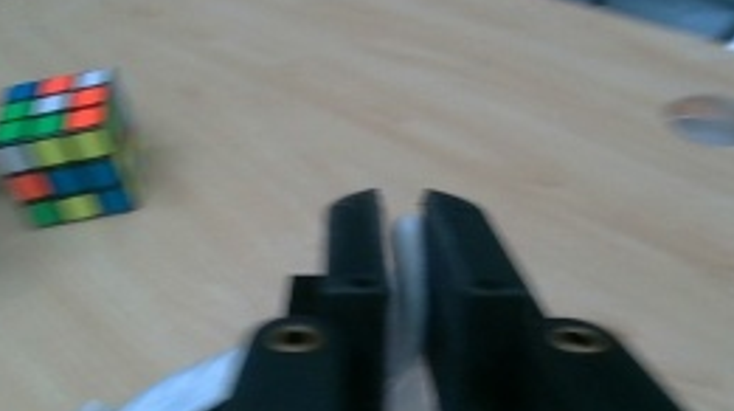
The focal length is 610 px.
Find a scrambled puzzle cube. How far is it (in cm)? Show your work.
Pixel: (60, 147)
Endpoints: (46, 80), (69, 219)
Apparent span = √((69 − 46)² + (219 − 80)²) = 141 px
True span ≈ 7.4 cm
Depth = focal length × true span ÷ apparent span = 610 × 7.4 ÷ 141 = 32.0 cm
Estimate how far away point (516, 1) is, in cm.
46.2
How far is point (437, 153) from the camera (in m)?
0.343
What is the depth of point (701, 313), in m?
0.255
